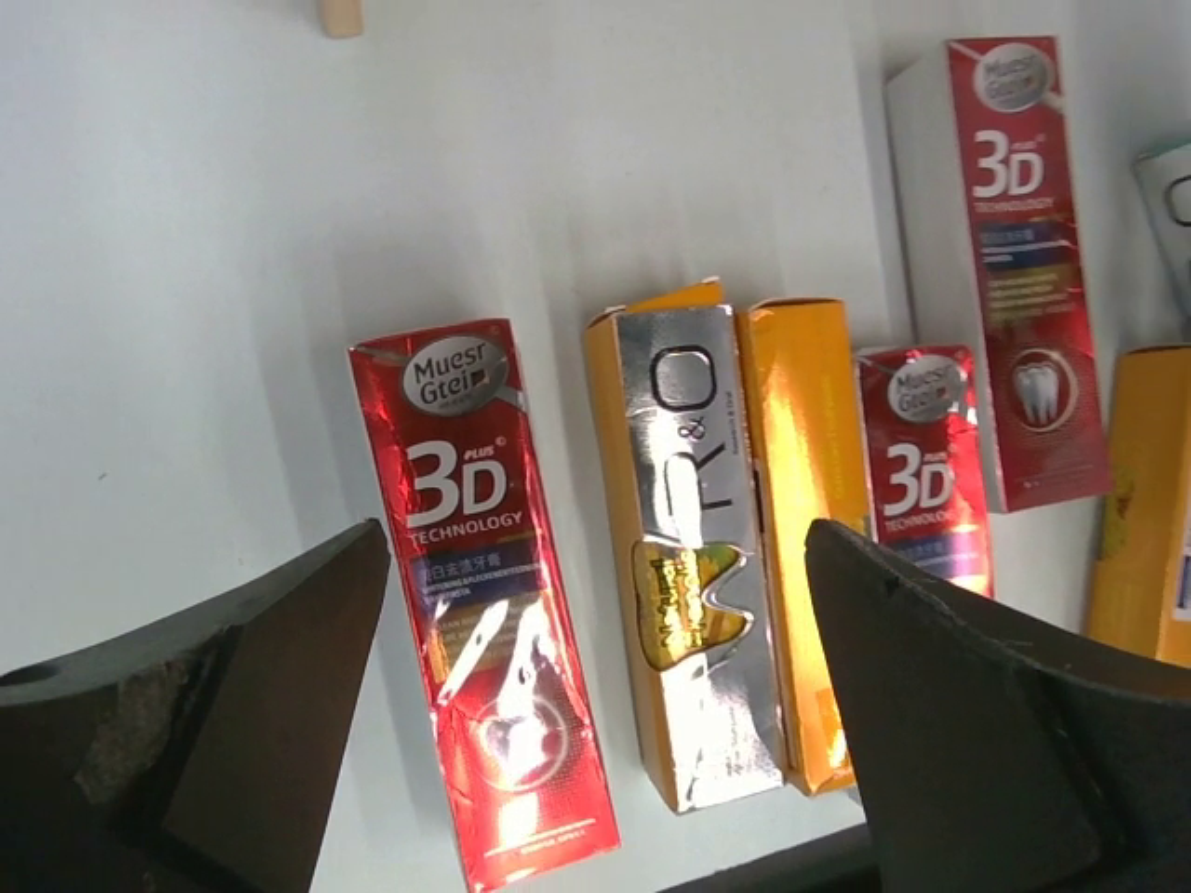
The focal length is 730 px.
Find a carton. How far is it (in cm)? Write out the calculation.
Position in the image: (977, 129)
Edge pixels: (968, 40), (1025, 507)
Size in the image = √((1025 - 968)² + (507 - 40)²) = 470 px
True size ≈ 19.3 cm
Distance = focal length × true size / size in the image = 730 × 19.3 / 470 = 30.0 cm
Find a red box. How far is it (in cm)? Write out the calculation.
Position in the image: (440, 389)
Edge pixels: (412, 619), (561, 586)
Size in the image = √((561 - 412)² + (619 - 586)²) = 153 px
True size ≈ 5.2 cm
Distance = focal length × true size / size in the image = 730 × 5.2 / 153 = 24.8 cm
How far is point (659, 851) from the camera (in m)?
0.31
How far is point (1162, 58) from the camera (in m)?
0.36
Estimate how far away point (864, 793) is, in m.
0.12
